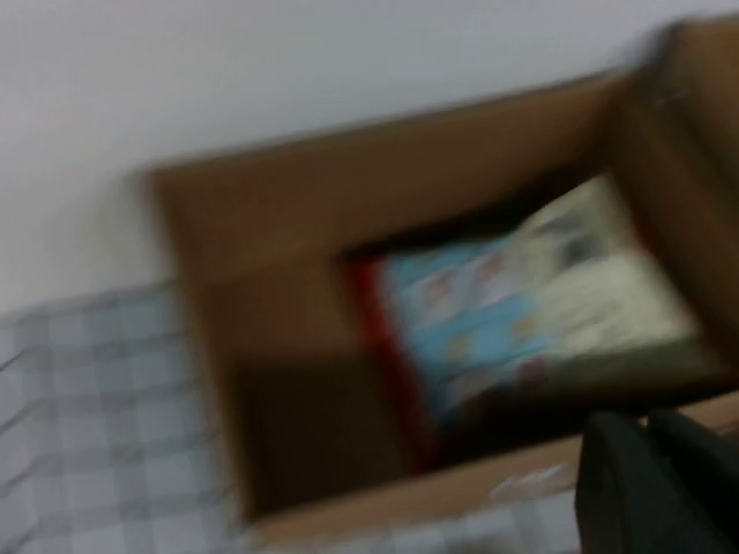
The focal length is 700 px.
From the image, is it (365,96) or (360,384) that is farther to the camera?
(360,384)

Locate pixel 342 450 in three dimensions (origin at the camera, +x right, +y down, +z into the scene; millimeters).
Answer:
(-15, 112, 472)

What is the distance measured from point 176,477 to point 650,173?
14.26 inches

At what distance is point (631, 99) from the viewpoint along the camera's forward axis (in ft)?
1.49

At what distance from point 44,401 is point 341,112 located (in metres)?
0.28

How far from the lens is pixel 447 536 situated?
45.2 cm

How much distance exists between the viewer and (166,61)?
33.7 cm

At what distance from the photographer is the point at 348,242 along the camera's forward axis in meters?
0.52

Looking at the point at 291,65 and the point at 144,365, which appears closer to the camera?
the point at 291,65

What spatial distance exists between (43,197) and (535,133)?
0.30 metres

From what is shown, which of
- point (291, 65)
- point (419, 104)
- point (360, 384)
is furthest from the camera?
point (360, 384)

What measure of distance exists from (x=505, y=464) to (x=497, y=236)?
196mm

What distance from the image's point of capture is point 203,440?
0.48m

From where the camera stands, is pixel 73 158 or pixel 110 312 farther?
pixel 110 312

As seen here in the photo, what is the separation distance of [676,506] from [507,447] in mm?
370

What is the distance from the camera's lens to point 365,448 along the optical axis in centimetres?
47.2

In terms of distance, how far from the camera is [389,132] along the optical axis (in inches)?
16.38

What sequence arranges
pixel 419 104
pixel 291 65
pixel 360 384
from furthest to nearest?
1. pixel 360 384
2. pixel 419 104
3. pixel 291 65

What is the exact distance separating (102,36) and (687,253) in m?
0.34

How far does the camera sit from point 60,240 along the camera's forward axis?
429 millimetres

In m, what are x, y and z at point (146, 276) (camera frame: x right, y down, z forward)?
(-0.156, -0.007, 0.498)

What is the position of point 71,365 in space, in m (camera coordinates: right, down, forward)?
(-0.208, 0.056, 0.498)

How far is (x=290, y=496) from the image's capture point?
0.46 m
